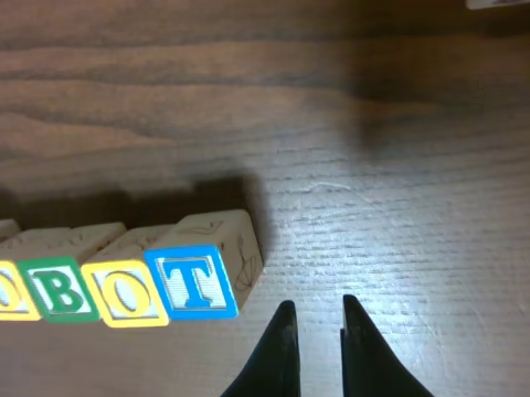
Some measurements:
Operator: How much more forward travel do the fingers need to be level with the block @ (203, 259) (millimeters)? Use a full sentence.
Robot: Looking down the gripper's axis, the fingertips are behind the block @ (203, 259) by 30 mm.
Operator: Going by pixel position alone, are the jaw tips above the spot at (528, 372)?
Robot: Yes.
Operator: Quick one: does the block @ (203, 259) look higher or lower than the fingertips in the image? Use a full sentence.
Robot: The block @ (203, 259) is higher in the image.
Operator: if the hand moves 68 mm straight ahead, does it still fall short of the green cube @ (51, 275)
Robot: No
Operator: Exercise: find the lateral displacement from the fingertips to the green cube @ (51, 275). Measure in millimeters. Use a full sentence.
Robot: The left-right offset of the green cube @ (51, 275) with respect to the end effector is 102 mm left.
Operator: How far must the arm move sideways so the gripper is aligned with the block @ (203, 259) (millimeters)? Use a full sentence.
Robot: I need to move sideways to line up with the block @ (203, 259), and the move is 36 mm left.
